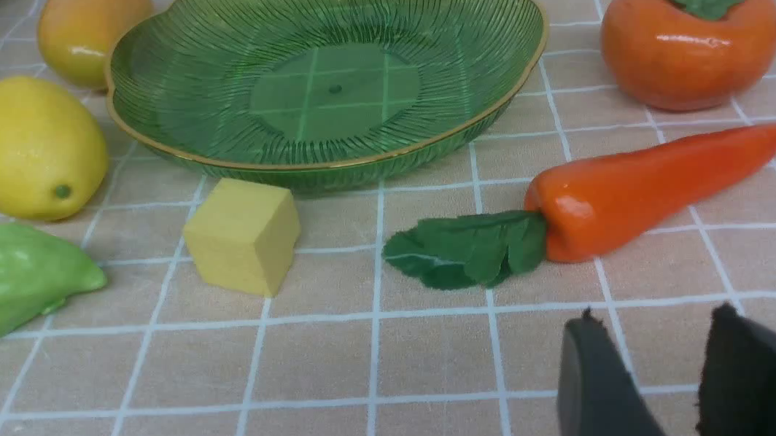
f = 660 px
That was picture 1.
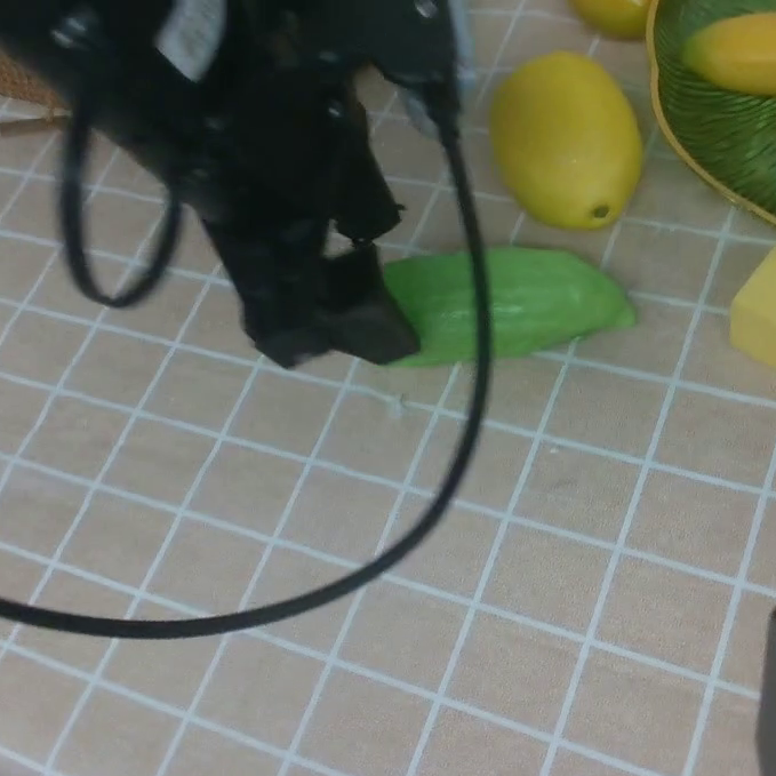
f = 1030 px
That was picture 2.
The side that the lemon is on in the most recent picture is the right.
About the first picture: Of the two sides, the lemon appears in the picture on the left.
